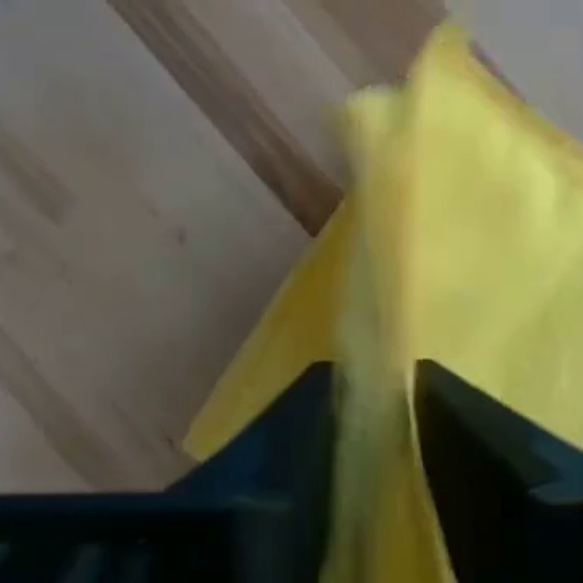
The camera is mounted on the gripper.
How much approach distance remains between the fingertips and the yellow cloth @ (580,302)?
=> Approximately 2.3 inches.
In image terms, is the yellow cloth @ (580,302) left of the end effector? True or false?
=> False.
